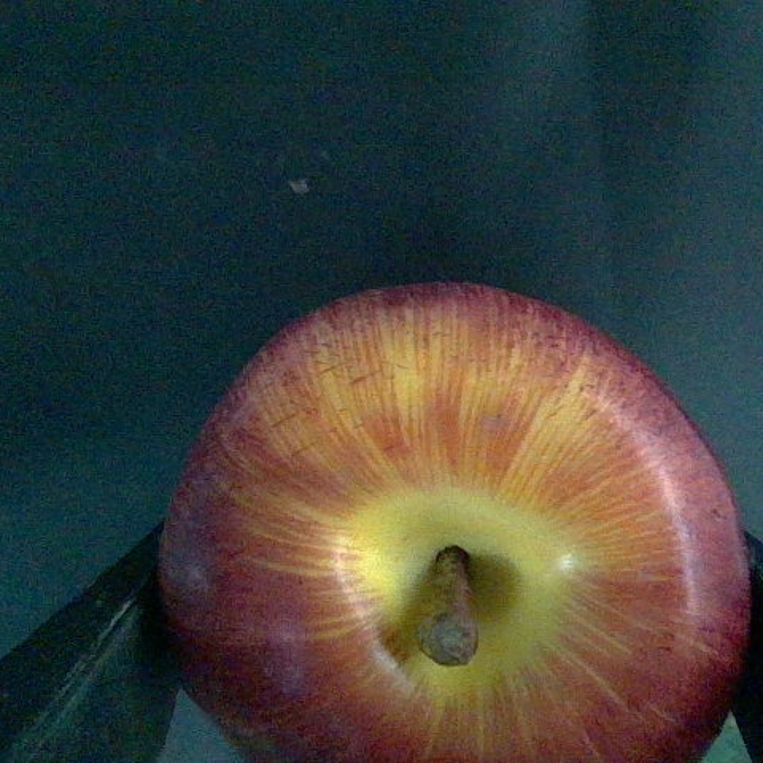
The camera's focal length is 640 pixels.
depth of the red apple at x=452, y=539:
7cm
